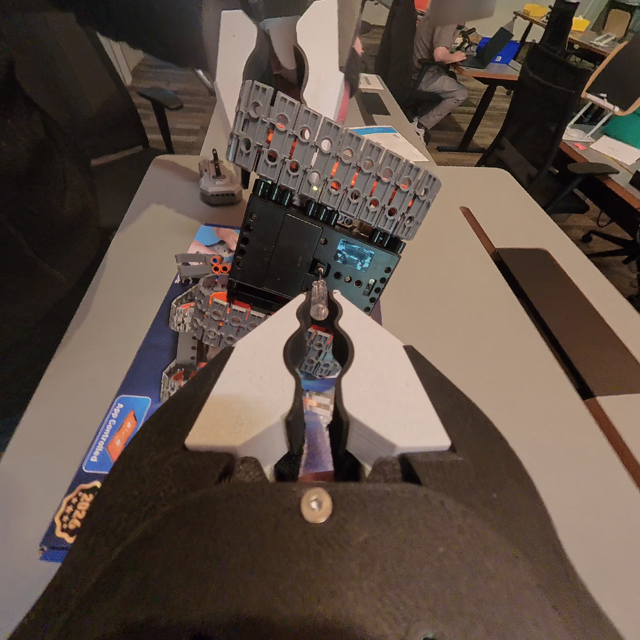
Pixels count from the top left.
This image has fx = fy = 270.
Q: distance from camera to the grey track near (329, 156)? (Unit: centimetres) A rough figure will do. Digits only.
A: 14
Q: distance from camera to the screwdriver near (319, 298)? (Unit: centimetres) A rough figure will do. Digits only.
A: 13
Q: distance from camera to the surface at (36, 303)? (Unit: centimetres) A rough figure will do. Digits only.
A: 27
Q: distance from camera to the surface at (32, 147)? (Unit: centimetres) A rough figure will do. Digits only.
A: 24
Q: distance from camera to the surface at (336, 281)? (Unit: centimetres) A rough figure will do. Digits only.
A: 17
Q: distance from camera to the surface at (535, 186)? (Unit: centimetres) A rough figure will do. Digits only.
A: 135
